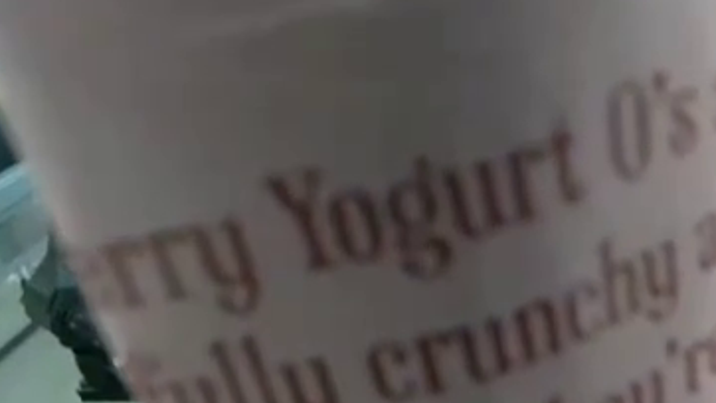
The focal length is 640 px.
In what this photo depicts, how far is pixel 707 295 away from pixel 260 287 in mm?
36

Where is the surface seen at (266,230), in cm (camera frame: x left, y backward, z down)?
(0.6, -4.7, 0.2)

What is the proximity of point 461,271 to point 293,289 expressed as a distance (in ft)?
0.04

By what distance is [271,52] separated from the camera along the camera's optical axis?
43mm

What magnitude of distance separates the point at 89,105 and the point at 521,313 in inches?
1.32

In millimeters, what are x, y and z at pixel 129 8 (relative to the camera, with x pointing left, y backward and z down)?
(15, -44, -13)

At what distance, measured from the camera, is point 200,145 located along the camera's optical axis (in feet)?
0.15

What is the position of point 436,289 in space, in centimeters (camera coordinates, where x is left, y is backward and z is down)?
(-0.6, -4.7, 0.6)

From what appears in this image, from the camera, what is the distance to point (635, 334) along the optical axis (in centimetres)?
4.9

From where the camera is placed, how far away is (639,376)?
0.05 m

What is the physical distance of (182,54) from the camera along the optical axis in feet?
0.15

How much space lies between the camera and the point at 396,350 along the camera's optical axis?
0.160 ft

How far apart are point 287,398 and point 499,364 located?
0.053 ft

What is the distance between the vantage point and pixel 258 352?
0.05 metres

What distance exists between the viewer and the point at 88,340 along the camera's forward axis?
73.0 centimetres

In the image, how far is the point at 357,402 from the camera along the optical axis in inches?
1.96

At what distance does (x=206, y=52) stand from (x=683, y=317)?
0.04 metres
